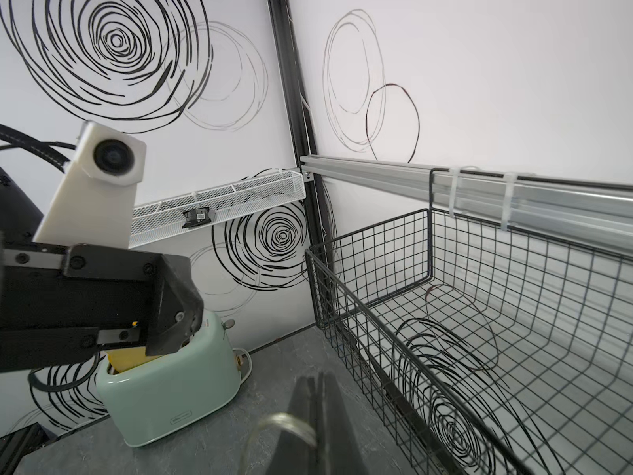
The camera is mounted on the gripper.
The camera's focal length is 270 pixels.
Q: Need depth of pixel (262, 372) from the camera. No need to be exact.
A: 62cm
Q: Need depth of pixel (184, 385) from the camera. No need to be exact.
A: 50cm
Q: Need depth of pixel (614, 46) from the camera. No need to be exact.
A: 17cm
Q: Need depth of pixel (45, 77) from the camera. No need to be exact.
A: 46cm
